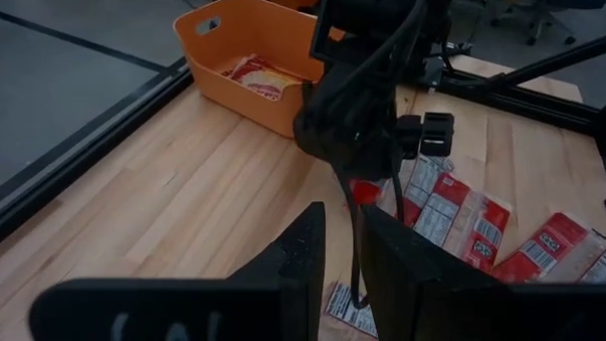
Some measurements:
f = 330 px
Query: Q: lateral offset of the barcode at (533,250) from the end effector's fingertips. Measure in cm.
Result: Right 26.2 cm
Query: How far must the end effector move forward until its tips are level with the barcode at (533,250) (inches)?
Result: Approx. 9.7 in
